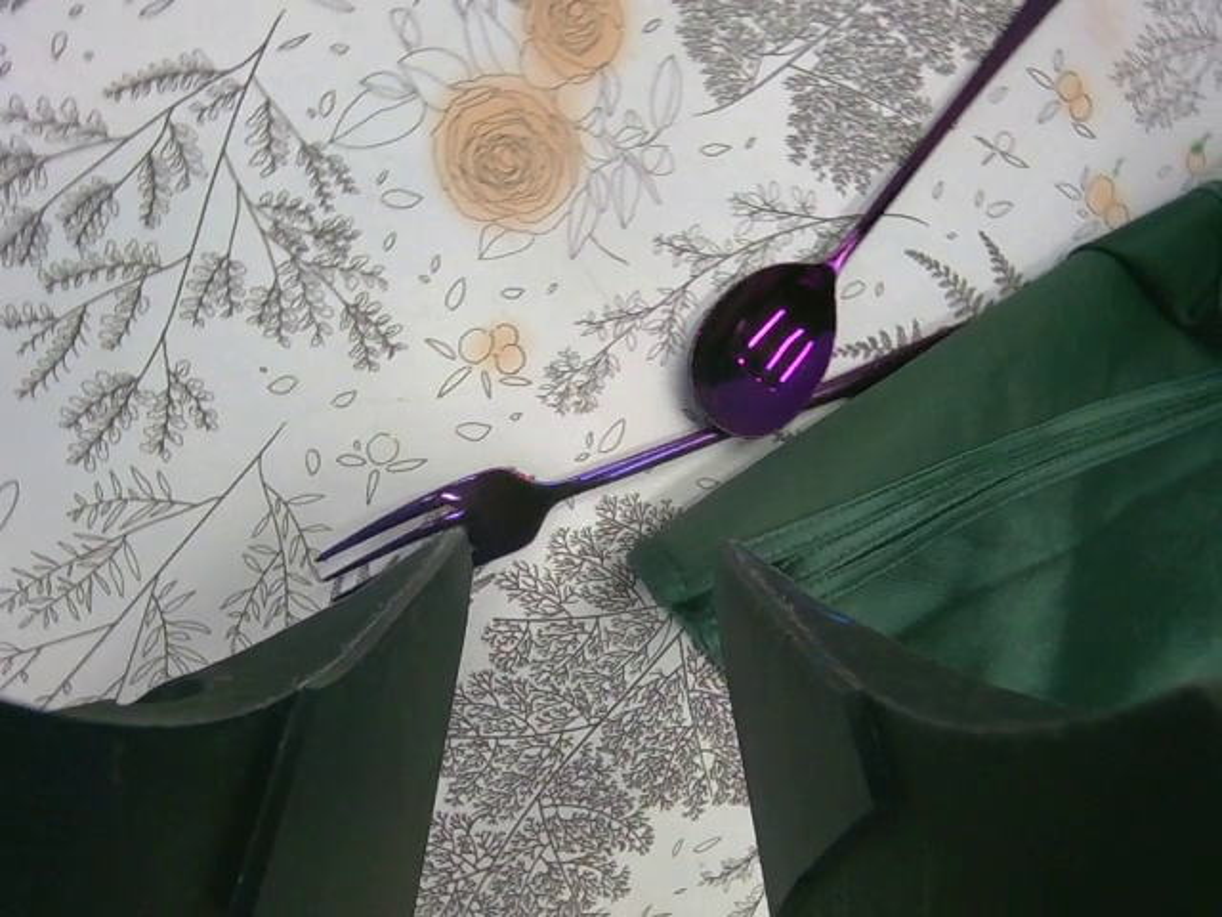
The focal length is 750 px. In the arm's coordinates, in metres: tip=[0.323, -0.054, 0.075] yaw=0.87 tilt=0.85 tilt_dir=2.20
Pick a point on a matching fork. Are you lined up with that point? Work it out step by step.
Matching fork: pixel (503, 507)
Where the gripper would land if it went straight down: (536, 519)
Error right in the image: about -0.010 m
Error up in the image: about 0.004 m
Image right, in the arm's axes = (cos(yaw), sin(yaw)) = (cos(0.87), sin(0.87)) = (0.645, 0.764)
Image up, in the arm's axes = (-sin(yaw), cos(yaw)) = (-0.764, 0.645)
Move = error right * image right + error up * image up = -0.010 * (0.645, 0.764) + 0.004 * (-0.764, 0.645) = (-0.010, -0.005) m
Target = tip + move = (0.323, -0.054) + (-0.010, -0.005) = (0.313, -0.059) m
Distance to move = sqrt((-0.010)^2 + (-0.005)^2) = 0.011 m
Lined up (within 0.02 m)? 0.011 < 0.02, so yes
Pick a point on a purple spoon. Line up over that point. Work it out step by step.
Purple spoon: pixel (760, 352)
Where the gripper would land if it went straight down: (536, 519)
Error right in the image: about 0.058 m
Error up in the image: about 0.045 m
Image right, in the arm's axes = (cos(yaw), sin(yaw)) = (cos(0.87), sin(0.87)) = (0.645, 0.764)
Image up, in the arm's axes = (-sin(yaw), cos(yaw)) = (-0.764, 0.645)
Move = error right * image right + error up * image up = 0.058 * (0.645, 0.764) + 0.045 * (-0.764, 0.645) = (0.003, 0.073) m
Target = tip + move = (0.323, -0.054) + (0.003, 0.073) = (0.326, 0.019) m
Distance to move = sqrt(0.003^2 + 0.073^2) = 0.073 m
Lined up before moving (within 0.02 m)? 0.073 >= 0.02, so no
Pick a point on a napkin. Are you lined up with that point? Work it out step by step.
Napkin: pixel (1007, 507)
Where the gripper would land if it went straight down: (536, 519)
Error right in the image: about 0.153 m
Error up in the image: about 0.000 m
Image right, in the arm's axes = (cos(yaw), sin(yaw)) = (cos(0.87), sin(0.87)) = (0.645, 0.764)
Image up, in the arm's axes = (-sin(yaw), cos(yaw)) = (-0.764, 0.645)
Move = error right * image right + error up * image up = 0.153 * (0.645, 0.764) + 0.000 * (-0.764, 0.645) = (0.099, 0.117) m
Target = tip + move = (0.323, -0.054) + (0.099, 0.117) = (0.422, 0.063) m
Distance to move = sqrt(0.099^2 + 0.117^2) = 0.153 m
Lined up (within 0.02 m)? 0.153 >= 0.02, so no
